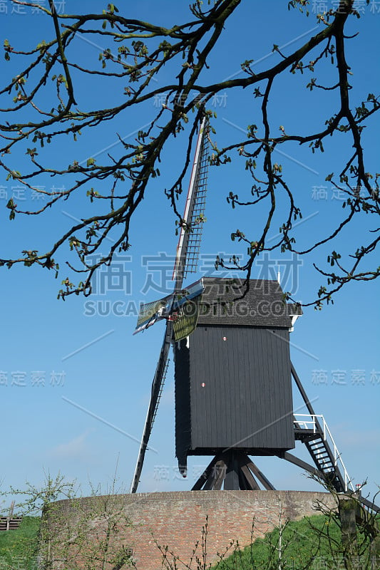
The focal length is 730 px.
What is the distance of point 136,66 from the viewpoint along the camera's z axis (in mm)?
5496

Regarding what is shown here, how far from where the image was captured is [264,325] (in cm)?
2206

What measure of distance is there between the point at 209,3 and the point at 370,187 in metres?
2.13

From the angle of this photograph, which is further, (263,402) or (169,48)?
(263,402)

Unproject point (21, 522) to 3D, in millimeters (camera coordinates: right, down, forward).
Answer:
(-7035, 9900, 30516)

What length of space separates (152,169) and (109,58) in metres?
0.89

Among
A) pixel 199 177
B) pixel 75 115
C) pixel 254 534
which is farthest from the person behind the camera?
pixel 199 177

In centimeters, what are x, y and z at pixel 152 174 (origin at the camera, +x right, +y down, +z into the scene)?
(-29, -87, 574)

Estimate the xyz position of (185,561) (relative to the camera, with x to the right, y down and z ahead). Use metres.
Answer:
(-0.13, 7.07, 18.72)

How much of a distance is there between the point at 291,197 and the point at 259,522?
46.7ft

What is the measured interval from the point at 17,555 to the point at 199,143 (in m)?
13.9

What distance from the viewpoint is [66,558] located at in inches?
734

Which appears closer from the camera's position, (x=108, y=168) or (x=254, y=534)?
(x=108, y=168)

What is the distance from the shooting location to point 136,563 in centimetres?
1884

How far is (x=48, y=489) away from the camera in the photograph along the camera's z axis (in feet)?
65.4

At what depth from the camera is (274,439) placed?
21.4 metres

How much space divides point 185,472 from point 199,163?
32.9ft

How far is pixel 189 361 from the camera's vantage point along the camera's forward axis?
21438 millimetres

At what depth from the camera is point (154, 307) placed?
24.5 meters

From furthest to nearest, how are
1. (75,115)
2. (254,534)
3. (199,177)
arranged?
(199,177) > (254,534) > (75,115)

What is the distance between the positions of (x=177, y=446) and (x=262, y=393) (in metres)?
3.39

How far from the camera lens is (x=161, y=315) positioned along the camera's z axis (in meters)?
23.3

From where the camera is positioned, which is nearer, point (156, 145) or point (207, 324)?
point (156, 145)
